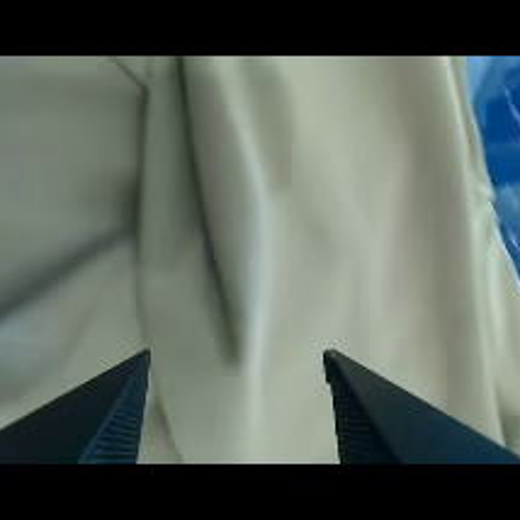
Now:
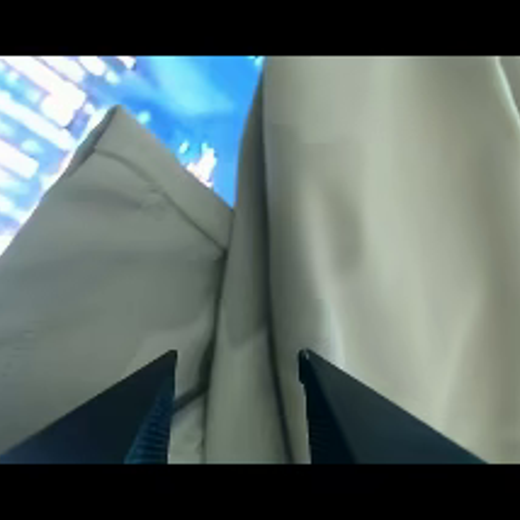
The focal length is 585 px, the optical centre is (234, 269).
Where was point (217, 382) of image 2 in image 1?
[151, 223]
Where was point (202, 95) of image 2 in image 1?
out of view
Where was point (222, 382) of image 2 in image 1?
[156, 223]
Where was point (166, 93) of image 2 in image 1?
out of view
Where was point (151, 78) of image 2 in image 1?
out of view
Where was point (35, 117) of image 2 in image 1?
out of view
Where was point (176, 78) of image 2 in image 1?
out of view
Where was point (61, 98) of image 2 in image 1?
out of view
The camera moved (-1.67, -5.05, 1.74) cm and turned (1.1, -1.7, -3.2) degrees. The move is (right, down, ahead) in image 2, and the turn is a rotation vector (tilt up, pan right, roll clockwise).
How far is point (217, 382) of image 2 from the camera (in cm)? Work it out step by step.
Same point in image 1: (151, 223)
Lens distortion: small
With the camera's turn undone = (151, 223) rotated by (-1.1, 1.7, 3.2) degrees = (171, 230)
Shift in y = 230 − 382 = -152 px
Pixels from centre = 230 − 269 = -39 px
Depth = (focal length × move down − pixels from centre × move ahead) / shift = (585 × (-5.05) − (-39) × 1.74) / (-152) = (-2954.25 − (-67.86)) / (-152) = -2886.39 / (-152) = 19.0 cm
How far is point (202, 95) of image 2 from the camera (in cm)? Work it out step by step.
Same point in image 1: out of view, so can't triangulate
Estimated depth ≈ 18.8 cm
